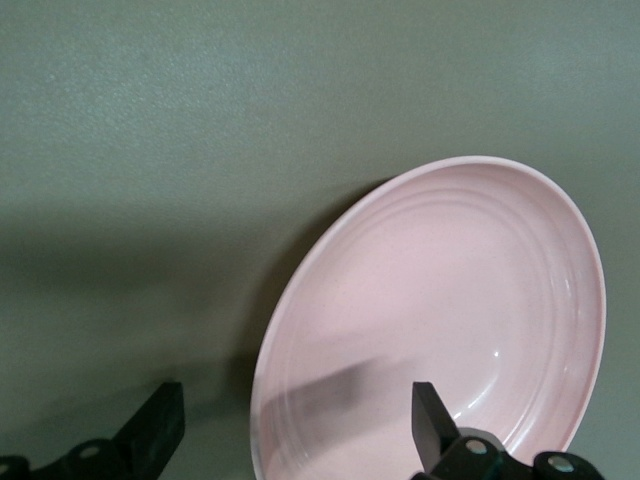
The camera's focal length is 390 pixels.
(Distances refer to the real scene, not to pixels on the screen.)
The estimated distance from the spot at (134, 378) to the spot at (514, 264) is 7 inches.
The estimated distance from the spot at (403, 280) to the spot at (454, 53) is 4 inches.
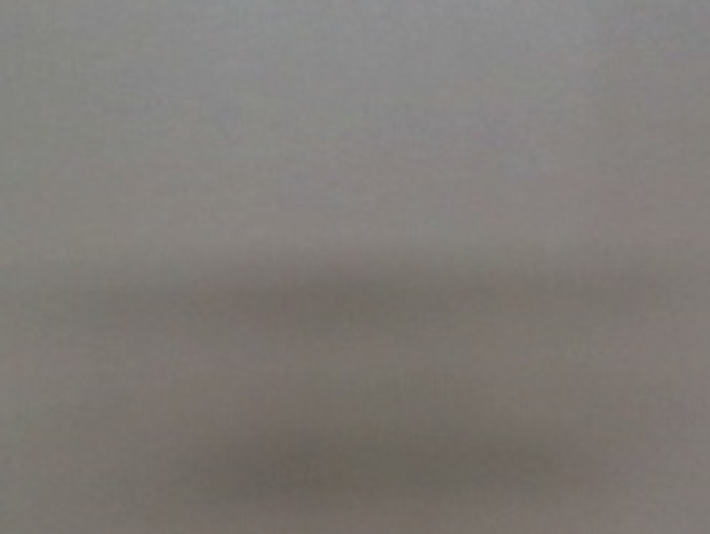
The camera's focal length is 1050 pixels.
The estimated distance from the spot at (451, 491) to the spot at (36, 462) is 9 inches.
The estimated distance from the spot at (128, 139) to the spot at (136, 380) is 5 inches.
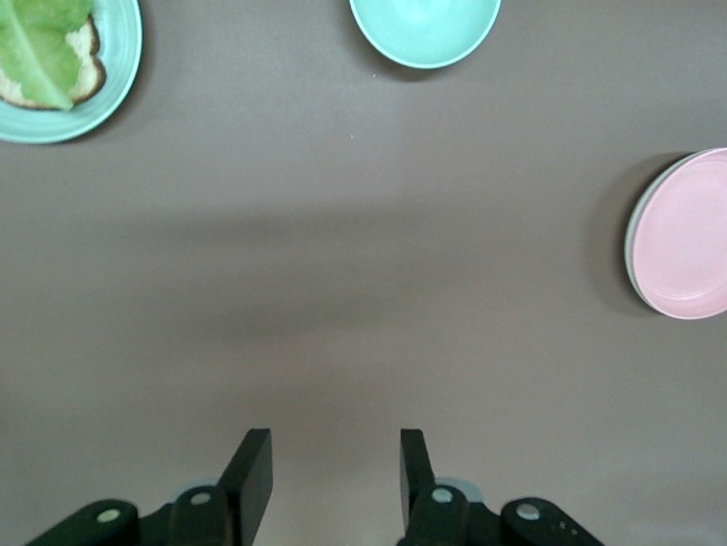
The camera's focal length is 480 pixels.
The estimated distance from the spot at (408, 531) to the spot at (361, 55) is 18 inches.
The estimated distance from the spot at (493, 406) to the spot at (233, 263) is 14 inches.
